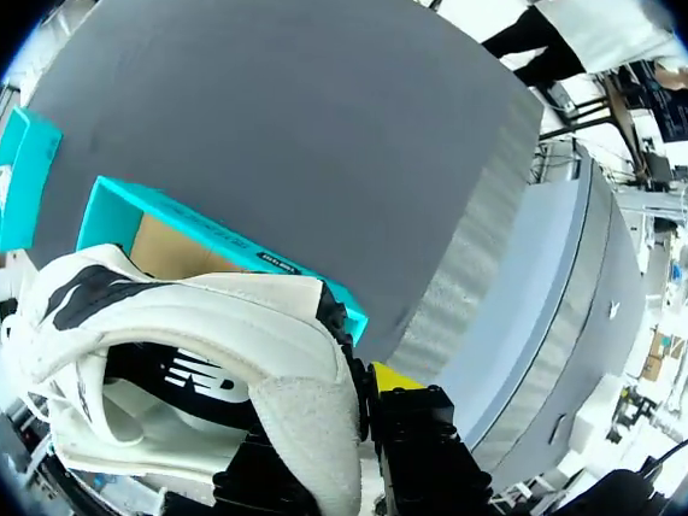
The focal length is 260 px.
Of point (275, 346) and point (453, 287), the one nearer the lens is point (275, 346).
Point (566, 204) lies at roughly 22 in from the camera.
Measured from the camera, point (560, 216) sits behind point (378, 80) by 9 in.
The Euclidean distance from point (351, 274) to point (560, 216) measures 29 in.
